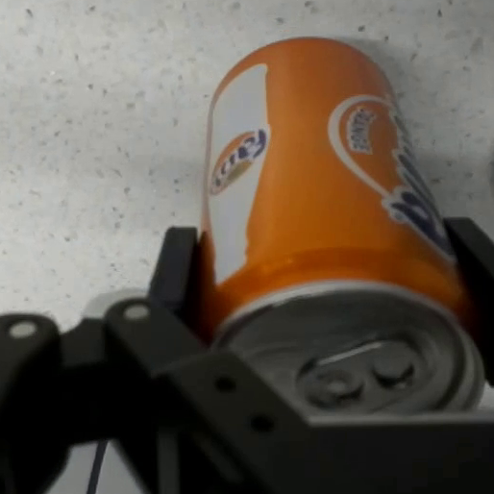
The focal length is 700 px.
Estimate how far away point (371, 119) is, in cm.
16.8
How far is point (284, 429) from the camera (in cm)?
8.3
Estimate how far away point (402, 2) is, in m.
0.21
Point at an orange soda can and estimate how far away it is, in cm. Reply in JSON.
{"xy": [333, 297], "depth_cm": 13.0}
